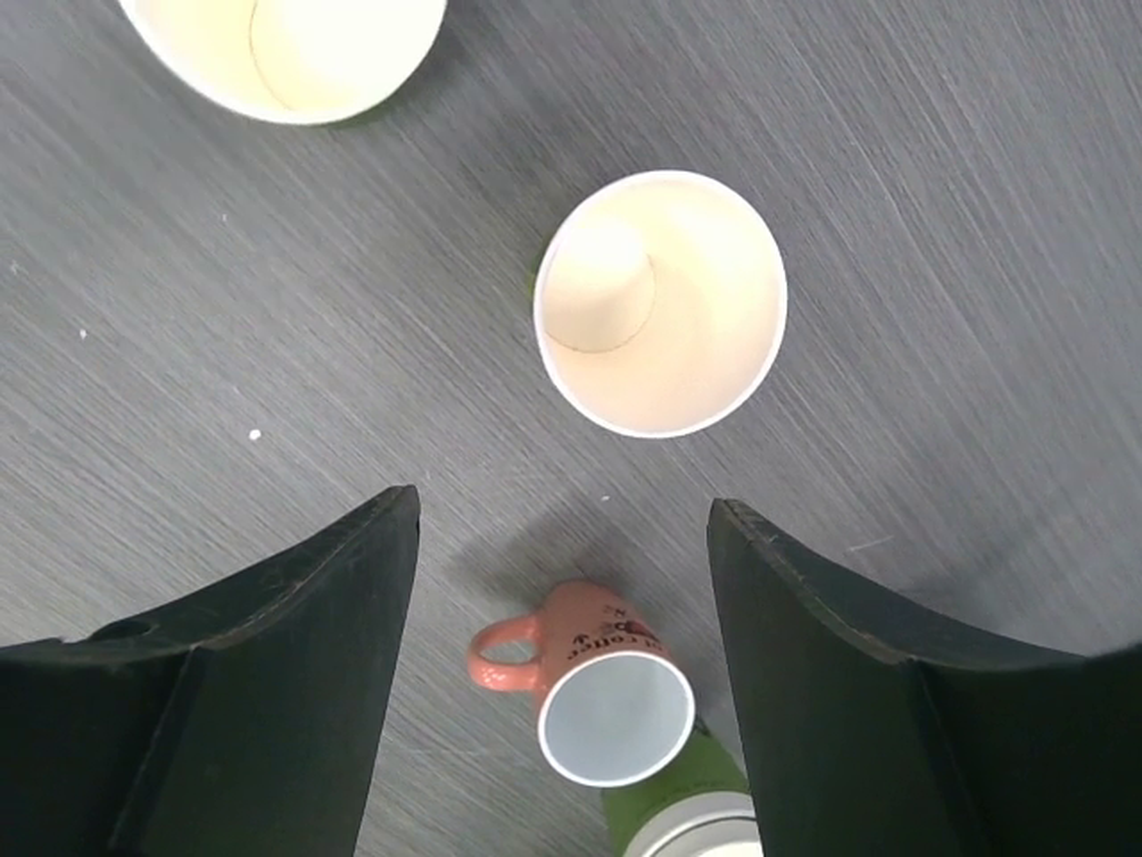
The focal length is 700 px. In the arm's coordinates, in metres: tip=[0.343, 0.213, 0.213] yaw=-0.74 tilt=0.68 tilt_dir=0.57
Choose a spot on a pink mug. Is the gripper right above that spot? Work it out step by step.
Pink mug: at (598, 688)
Going straight down, the gripper lands at: (481, 378)
Error right in the image ≈ 0.054 m
Error up in the image ≈ -0.157 m
Image right, in the arm's axes = (cos(yaw), sin(yaw)) = (cos(-0.74), sin(-0.74)) = (0.738, -0.674)
Image up, in the arm's axes = (-sin(yaw), cos(yaw)) = (0.674, 0.738)
Move = error right × image right + error up × image up = 0.054 × (0.738, -0.674) + (-0.157) × (0.674, 0.738) = (-0.066, -0.152) m
Goal = tip + move = (0.343, 0.213) + (-0.066, -0.152) = (0.277, 0.061) m
Distance to move = √((-0.066)² + (-0.152)²) = 0.166 m
Lined up (within 0.02 m)? 0.166 ≥ 0.02, so no
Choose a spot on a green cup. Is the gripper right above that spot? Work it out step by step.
Green cup: at (661, 302)
Going straight down, the gripper lands at: (481, 378)
Error right in the image ≈ 0.083 m
Error up in the image ≈ 0.037 m
Image right, in the arm's axes = (cos(yaw), sin(yaw)) = (cos(-0.74), sin(-0.74)) = (0.738, -0.674)
Image up, in the arm's axes = (-sin(yaw), cos(yaw)) = (0.674, 0.738)
Move = error right × image right + error up × image up = 0.083 × (0.738, -0.674) + 0.037 × (0.674, 0.738) = (0.086, -0.029) m
Goal = tip + move = (0.343, 0.213) + (0.086, -0.029) = (0.429, 0.184) m
Distance to move = √(0.086² + (-0.029)²) = 0.091 m
Lined up (within 0.02 m)? 0.091 ≥ 0.02, so no
